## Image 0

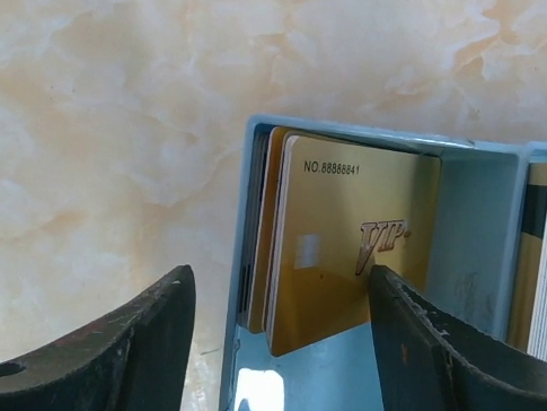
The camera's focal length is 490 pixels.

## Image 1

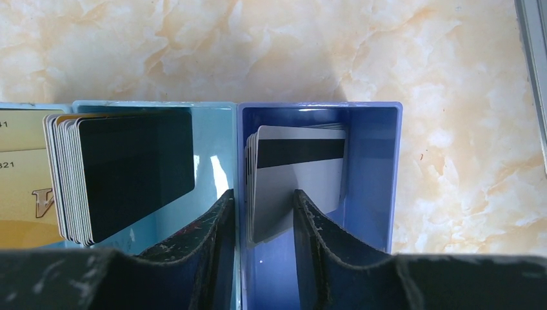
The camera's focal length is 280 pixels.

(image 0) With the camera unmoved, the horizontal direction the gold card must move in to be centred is left.
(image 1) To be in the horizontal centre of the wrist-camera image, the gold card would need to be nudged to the right.
